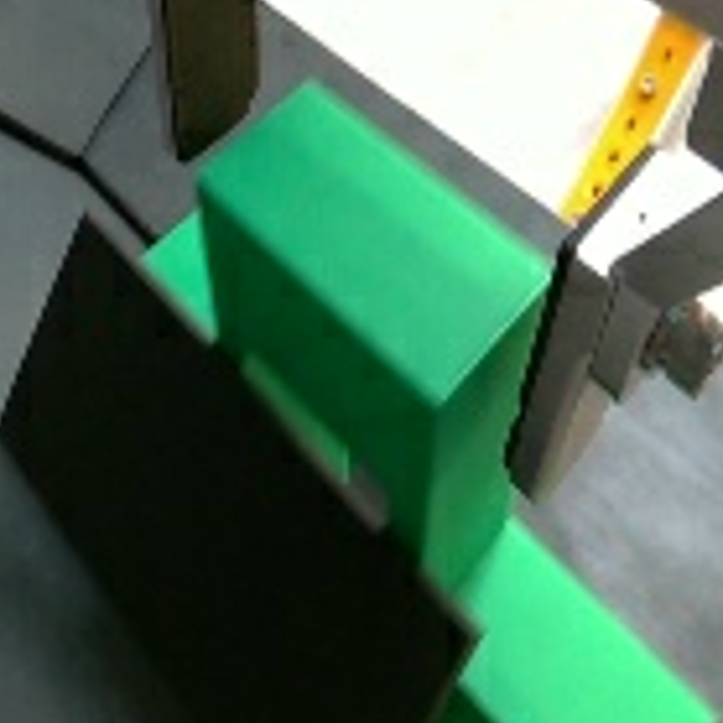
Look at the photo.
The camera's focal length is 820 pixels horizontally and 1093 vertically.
Query: Where along the depth axis is the point at (439, 330), counting from the camera? Tell me briefly.
Result: Looks like 5.2 inches.
Query: Of the two, the point at (39, 569) and the point at (91, 715), which is closest to the camera? Answer in a sentence.
Result: It's the point at (91, 715).
Query: the depth at the point at (403, 626)? Tell me briefly.
Result: 5.7 inches.
Query: Estimate the distance from the camera to the point at (465, 522). Answer in a sentence.
Result: I'd estimate 6.2 inches.
Query: What's the depth of the point at (621, 85) in this frame? Tell me briefly.
Result: Roughly 24.5 inches from the viewpoint.
